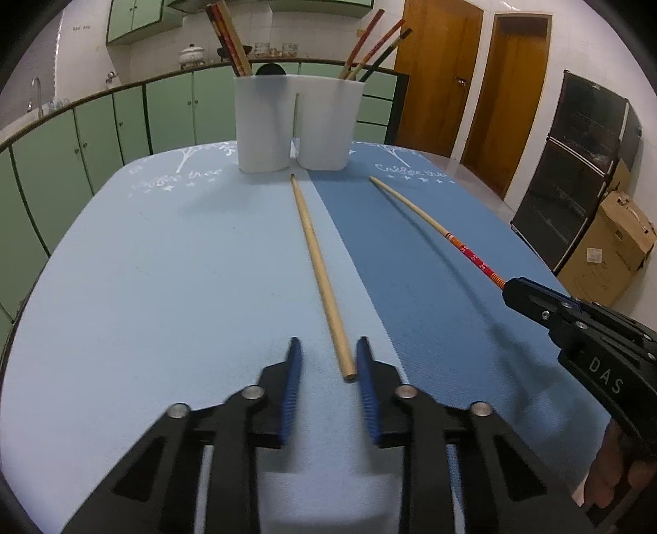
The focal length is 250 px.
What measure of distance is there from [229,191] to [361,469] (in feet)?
0.87

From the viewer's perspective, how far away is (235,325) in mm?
135

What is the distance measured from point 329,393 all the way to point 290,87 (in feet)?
0.92

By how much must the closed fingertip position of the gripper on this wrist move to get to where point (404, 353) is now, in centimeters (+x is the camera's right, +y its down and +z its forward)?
(4.3, 0.7, 0.4)

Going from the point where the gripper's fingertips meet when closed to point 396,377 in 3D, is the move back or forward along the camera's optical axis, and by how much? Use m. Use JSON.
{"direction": "back", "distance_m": 0.038}

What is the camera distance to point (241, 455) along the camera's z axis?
51 millimetres

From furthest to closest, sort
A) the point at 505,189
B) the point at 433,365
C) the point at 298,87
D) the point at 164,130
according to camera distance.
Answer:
the point at 505,189 → the point at 164,130 → the point at 298,87 → the point at 433,365

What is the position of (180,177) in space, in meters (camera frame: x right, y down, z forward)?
(-0.192, -0.132, 0.265)

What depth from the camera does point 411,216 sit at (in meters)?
0.24

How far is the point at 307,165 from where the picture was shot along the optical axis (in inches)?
11.68

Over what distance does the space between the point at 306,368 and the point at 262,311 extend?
0.04m

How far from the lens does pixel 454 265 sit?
19.6cm

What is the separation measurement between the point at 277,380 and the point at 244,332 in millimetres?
52

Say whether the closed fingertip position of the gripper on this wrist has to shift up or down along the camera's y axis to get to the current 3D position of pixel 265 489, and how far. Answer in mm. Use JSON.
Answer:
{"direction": "down", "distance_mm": 55}

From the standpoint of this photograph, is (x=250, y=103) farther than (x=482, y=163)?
No

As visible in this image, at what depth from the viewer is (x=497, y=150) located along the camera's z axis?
1883mm

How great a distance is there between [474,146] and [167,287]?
10.025ft

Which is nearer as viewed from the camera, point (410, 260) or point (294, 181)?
point (410, 260)

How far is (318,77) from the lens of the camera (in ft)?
0.68

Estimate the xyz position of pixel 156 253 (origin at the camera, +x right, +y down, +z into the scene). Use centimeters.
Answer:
(-13.8, -2.1, 16.7)

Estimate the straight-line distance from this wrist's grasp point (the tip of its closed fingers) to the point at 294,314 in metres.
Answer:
0.03

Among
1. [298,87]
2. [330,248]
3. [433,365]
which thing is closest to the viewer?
[433,365]

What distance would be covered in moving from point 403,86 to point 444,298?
2.06 metres

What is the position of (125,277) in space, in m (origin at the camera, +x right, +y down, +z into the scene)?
(-0.155, -0.002, 0.146)

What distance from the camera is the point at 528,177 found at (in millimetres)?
1453

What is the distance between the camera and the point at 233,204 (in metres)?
0.22
